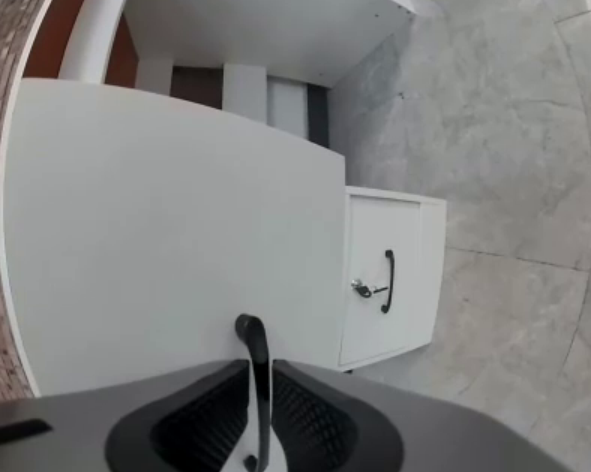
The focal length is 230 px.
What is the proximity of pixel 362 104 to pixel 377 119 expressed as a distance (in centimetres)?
10.3

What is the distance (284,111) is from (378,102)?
1.160 feet

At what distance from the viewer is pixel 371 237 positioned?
390 mm

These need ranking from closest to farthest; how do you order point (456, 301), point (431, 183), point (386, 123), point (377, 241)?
point (377, 241), point (456, 301), point (431, 183), point (386, 123)

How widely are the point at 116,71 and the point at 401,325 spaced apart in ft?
2.987

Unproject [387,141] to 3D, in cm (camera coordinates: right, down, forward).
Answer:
(27.1, -27.4, 63.0)

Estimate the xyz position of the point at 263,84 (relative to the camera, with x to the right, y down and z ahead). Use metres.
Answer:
(-0.098, -0.531, 0.714)

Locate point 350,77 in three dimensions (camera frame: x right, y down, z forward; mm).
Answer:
(213, -579, 748)

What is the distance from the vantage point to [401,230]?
16.65 inches

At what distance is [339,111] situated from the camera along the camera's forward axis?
0.830m

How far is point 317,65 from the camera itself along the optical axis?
0.716 metres

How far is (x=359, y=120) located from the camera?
73.5 cm

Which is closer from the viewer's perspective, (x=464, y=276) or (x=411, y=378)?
(x=464, y=276)

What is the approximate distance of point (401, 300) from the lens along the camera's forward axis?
17.08 inches

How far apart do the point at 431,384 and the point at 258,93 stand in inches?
39.22

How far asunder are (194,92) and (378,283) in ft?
2.614

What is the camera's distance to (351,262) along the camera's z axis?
375 millimetres

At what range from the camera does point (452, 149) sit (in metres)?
0.455

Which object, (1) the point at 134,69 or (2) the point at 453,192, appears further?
(1) the point at 134,69

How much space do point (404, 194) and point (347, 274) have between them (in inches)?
7.63

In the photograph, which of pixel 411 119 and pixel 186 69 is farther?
pixel 186 69

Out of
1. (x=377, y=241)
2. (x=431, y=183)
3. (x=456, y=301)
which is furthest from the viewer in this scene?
(x=431, y=183)

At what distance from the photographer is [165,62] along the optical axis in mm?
587
